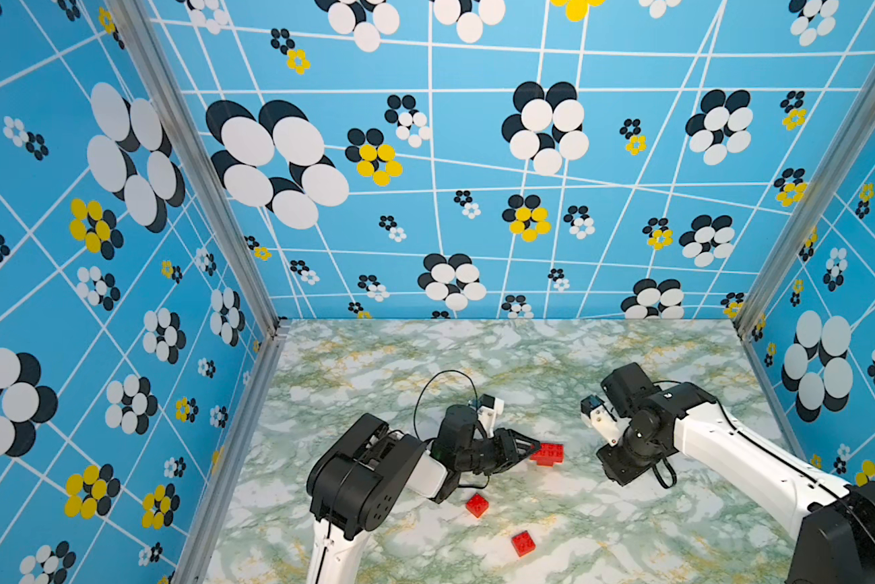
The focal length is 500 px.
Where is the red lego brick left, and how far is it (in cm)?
(477, 504), 91.3 cm
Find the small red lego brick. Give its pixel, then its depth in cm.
(524, 545), 86.3 cm
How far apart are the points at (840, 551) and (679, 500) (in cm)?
51.3
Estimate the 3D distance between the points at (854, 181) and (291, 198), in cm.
106.9
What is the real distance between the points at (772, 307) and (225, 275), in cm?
123.7
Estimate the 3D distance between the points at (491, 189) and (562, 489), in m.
0.61
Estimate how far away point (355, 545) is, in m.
0.59
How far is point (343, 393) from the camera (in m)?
1.10
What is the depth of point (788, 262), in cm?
108.2
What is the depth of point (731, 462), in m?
0.54
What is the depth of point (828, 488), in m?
0.47
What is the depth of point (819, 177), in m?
0.95
